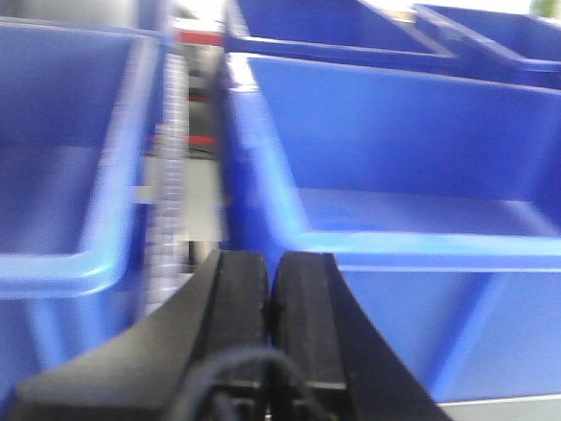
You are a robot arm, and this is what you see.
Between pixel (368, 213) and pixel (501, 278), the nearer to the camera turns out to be pixel (501, 278).
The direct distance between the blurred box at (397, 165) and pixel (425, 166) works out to 39 mm.
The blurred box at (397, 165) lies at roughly 630 mm from the camera.
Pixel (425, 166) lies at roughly 639 mm from the camera.
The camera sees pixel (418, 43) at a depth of 757 mm.
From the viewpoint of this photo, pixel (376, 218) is 598 mm away.
